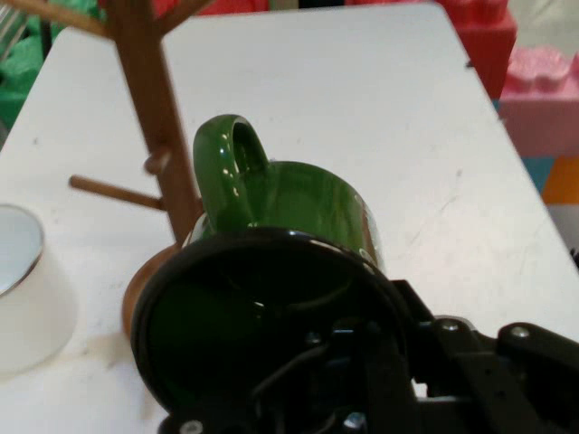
Question: Looking at this photo, what's the depth of the spot at [473, 51]? (in centimeters) A rough figure will do. Digits only.
Answer: 102

Question: Give a pixel on the white mug, and its distance along the optical axis in centimeters. Answer "missing" if you can't see it.
Answer: [28, 298], 42 cm

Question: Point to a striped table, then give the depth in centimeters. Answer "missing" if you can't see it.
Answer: missing

Question: Would you say the spot at [58, 383] sits under 110 cm away from the camera?
Answer: yes

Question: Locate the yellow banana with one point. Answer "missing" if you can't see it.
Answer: missing

